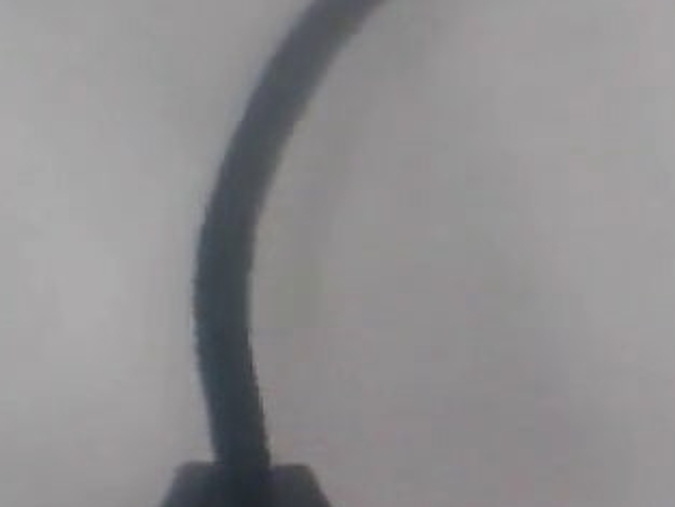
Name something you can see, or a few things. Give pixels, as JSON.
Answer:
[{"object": "strand", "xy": [218, 288]}]

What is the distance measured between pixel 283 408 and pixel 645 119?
7.4 cm

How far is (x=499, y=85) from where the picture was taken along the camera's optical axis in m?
0.17

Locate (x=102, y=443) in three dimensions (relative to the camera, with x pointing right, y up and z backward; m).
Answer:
(-0.039, -0.031, -0.171)

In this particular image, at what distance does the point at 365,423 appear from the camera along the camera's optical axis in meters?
0.17

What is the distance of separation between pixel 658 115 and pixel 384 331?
5.5 centimetres

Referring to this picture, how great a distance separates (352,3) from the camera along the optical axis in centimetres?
17.6

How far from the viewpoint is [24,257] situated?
17.3 centimetres

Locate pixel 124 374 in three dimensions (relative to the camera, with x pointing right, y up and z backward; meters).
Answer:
(-0.035, -0.020, -0.172)

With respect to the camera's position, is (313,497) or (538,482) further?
(538,482)

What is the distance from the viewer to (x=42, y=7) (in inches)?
6.91

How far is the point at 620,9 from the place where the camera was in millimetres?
176

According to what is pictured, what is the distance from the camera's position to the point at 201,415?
0.17 m

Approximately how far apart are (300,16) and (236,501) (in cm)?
9.6

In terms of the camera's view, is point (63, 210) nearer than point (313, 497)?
No

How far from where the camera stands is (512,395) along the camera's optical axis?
0.566 ft

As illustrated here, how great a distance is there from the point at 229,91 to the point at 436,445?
0.219 feet
